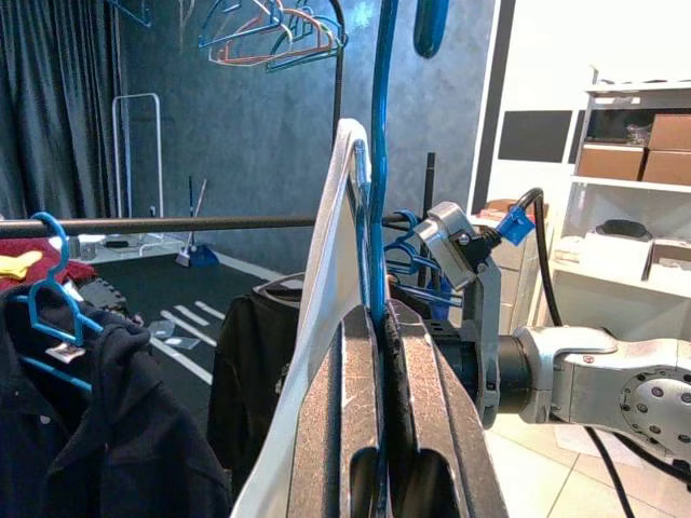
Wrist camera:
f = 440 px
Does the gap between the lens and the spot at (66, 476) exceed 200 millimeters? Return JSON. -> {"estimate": true}
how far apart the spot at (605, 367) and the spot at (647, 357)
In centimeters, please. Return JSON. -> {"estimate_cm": 2.3}
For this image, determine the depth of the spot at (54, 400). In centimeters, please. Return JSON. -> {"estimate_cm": 40.9}
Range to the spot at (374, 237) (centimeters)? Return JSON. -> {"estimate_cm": 11.4}
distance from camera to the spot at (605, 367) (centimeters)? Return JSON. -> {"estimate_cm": 25.3}
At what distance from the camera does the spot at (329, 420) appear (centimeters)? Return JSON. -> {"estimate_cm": 6.9}
